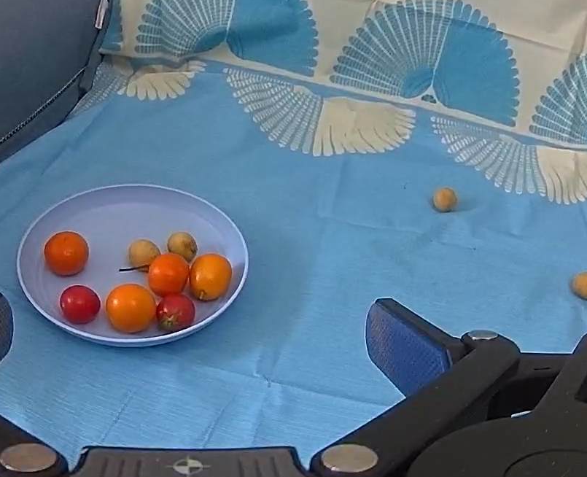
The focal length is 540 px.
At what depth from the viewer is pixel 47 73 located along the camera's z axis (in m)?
0.60

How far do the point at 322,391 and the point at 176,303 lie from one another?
0.417 ft

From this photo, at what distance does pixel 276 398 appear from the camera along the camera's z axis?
1.243 feet

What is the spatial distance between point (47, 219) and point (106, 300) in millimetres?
116

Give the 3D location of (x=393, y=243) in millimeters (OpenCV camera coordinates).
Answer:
(98, 6, 529)

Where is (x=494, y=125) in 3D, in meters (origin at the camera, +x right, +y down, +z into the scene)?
(0.286, -0.148, 0.718)

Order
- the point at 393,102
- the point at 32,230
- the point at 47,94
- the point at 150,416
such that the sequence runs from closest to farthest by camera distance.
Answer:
the point at 150,416, the point at 32,230, the point at 47,94, the point at 393,102

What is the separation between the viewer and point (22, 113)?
56.0 centimetres

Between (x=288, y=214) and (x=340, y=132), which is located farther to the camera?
(x=340, y=132)

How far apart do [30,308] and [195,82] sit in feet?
1.31

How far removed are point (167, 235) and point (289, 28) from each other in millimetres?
373

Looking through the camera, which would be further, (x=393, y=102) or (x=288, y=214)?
(x=393, y=102)

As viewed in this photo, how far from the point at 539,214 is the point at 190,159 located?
402 mm

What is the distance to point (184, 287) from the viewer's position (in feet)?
1.45

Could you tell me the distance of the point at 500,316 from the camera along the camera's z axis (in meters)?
0.47

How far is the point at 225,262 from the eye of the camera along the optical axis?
44.0cm

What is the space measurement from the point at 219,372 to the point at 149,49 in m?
0.50

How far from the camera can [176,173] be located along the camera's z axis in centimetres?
57.1

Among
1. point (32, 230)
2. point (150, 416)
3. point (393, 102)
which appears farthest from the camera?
point (393, 102)

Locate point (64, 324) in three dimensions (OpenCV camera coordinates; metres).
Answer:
(-0.164, 0.066, 0.372)

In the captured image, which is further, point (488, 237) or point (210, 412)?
point (488, 237)

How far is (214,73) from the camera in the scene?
0.70 meters

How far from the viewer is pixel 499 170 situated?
0.64 m
